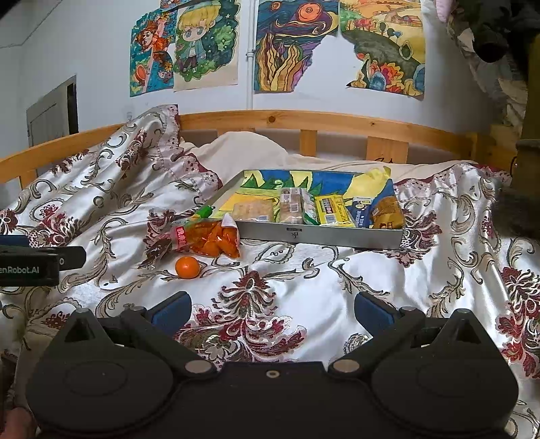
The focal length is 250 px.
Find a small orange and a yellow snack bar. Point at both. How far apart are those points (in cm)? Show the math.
Small orange: at (188, 268), depth ≈ 31.8 cm
Yellow snack bar: at (332, 212), depth ≈ 42.1 cm
Difference in the image plane ≈ 22.8 cm
Depth difference = 42.1 − 31.8 = 10.3 cm
Straight-line distance = √(difference in the image plane² + depth difference²) = √(22.8² + 10.3²) = 25.0 cm
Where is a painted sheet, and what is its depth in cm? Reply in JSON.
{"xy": [291, 28], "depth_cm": 58.2}
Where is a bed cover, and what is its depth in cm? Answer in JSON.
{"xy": [287, 298], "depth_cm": 27.4}
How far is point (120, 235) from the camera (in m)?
0.35
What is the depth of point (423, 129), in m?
0.56
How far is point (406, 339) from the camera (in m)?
0.07
